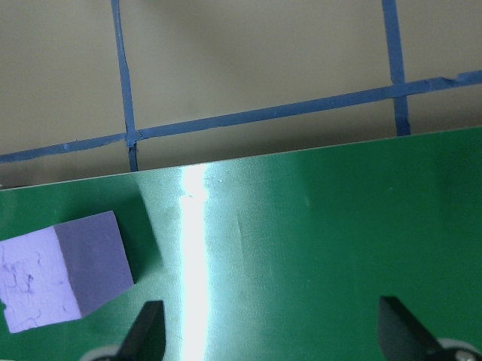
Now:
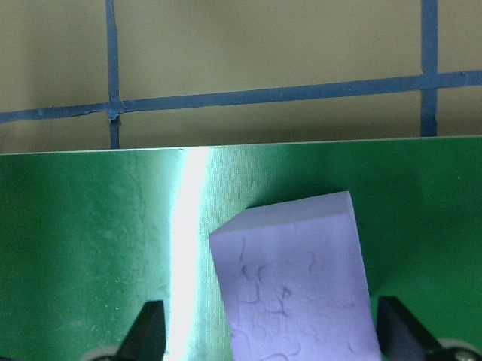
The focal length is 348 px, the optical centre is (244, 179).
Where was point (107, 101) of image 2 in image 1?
[124, 131]
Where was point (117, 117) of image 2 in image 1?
[135, 144]
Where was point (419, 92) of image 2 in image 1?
[391, 100]
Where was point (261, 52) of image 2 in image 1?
[255, 78]
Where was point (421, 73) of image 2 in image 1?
[391, 83]
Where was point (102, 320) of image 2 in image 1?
hidden
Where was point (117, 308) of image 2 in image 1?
hidden
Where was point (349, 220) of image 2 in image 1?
moved
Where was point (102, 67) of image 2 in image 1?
[117, 102]
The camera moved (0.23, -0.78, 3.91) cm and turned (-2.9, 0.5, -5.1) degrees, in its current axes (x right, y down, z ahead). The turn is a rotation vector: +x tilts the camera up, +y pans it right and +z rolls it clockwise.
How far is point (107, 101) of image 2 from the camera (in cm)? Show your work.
Match in image 1: (124, 131)
Lens distortion: small
Without the rotation = (124, 131) rotated by (2.9, -0.5, 5.1) degrees = (125, 102)
Shift in x = 125 − 107 = 18 px
Pixels from centre = 125 − 244 = -119 px
Depth = (focal length × move right − pixels from centre × move ahead) / shift = (348 × 0.23 − (-119) × 3.91) / 18 = (80.04 − (-465.29)) / 18 = 545.33 / 18 = 30.3 cm
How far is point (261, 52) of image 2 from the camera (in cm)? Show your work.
Match in image 1: (255, 78)
Lens distortion: small
Without the rotation = (255, 78) rotated by (2.9, -0.5, 5.1) degrees = (262, 60)
Shift in y = 60 − 52 = 8 px, too small to triangulate
Depth by eye ≈ 26.1 cm
